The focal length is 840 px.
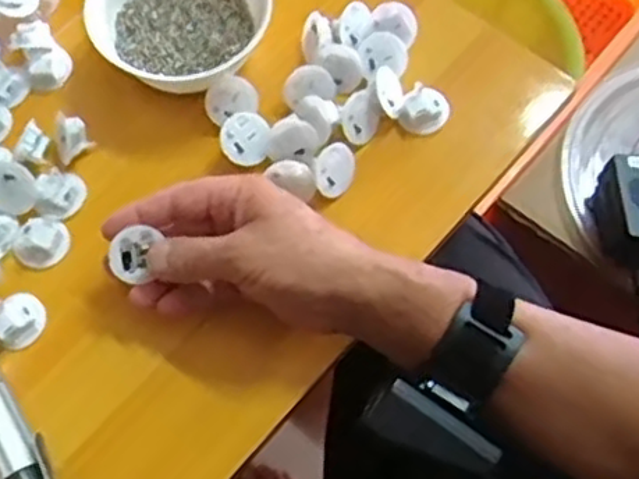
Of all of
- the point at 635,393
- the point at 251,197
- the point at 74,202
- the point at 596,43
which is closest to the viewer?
the point at 635,393

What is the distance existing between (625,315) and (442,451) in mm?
310

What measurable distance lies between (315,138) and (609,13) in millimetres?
740

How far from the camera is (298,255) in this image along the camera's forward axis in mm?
428

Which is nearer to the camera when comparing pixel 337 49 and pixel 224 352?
pixel 224 352

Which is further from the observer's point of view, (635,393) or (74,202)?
(74,202)

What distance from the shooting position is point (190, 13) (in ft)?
1.851

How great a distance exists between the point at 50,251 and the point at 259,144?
0.470ft

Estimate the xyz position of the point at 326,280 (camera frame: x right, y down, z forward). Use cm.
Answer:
(0.4, 2.1, 42.7)

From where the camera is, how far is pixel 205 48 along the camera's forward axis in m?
0.558

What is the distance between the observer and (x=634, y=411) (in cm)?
40.8

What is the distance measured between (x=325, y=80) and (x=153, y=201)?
0.464ft

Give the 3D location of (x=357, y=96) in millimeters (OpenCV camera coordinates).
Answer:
(24, -90, 528)

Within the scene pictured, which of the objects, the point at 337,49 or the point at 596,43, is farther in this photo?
the point at 596,43

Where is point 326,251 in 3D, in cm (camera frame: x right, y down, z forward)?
(0.4, 0.6, 43.1)

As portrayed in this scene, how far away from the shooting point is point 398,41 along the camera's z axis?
1.792 feet

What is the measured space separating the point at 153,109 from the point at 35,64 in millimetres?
81

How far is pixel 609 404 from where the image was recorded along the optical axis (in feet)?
1.351

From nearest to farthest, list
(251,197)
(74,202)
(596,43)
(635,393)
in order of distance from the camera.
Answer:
1. (635,393)
2. (251,197)
3. (74,202)
4. (596,43)

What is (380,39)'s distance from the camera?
0.543m

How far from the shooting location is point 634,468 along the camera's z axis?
41.0cm

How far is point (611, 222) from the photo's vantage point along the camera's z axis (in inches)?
26.58
